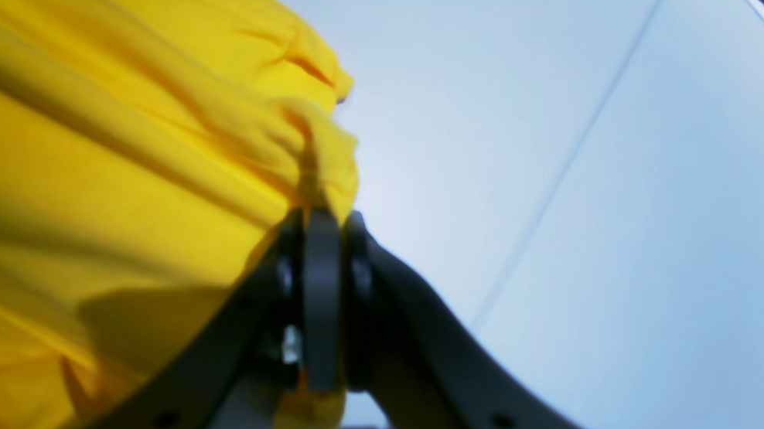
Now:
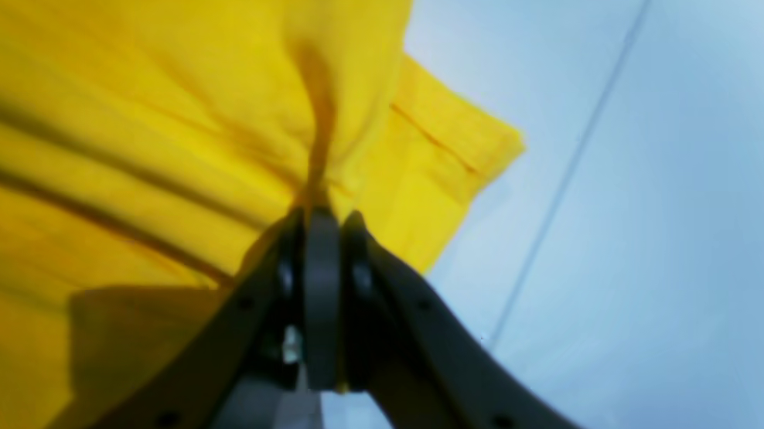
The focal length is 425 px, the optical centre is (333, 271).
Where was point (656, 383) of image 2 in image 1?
out of view
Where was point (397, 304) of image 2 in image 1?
on the gripper
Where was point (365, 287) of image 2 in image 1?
on the gripper
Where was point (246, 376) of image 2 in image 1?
on the gripper
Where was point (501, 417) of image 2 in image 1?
on the gripper
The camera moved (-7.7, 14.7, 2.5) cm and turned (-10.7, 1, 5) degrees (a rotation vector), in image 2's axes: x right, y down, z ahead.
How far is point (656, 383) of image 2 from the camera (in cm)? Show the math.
Same point in image 1: out of view, so can't triangulate
Depth by eye ≈ 17.7 cm
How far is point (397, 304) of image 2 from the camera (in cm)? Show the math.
Same point in image 1: it moves with the camera, so can't triangulate
Depth by eye ≈ 8.4 cm
